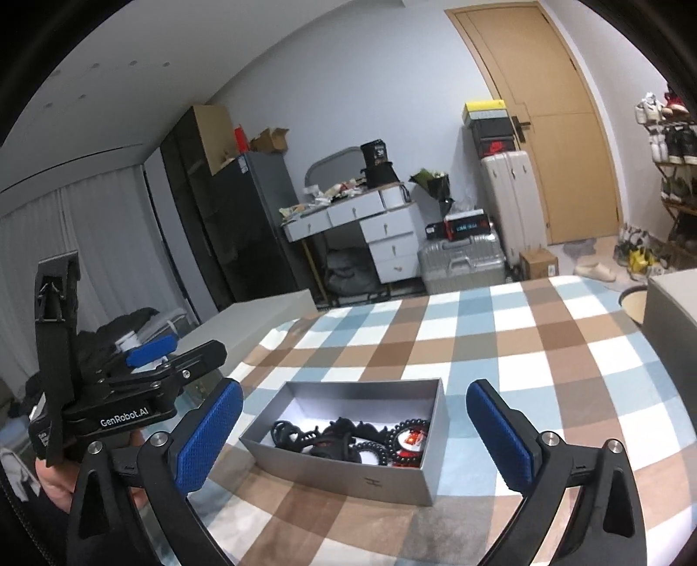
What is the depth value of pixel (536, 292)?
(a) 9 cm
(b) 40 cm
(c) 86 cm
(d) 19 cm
(b)
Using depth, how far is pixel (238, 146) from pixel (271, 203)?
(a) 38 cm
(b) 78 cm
(b)
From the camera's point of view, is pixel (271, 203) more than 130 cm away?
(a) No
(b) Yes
(b)
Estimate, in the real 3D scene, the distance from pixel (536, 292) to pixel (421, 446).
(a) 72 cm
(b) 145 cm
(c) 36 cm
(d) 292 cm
(c)
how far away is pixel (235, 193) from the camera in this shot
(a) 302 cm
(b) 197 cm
(b)
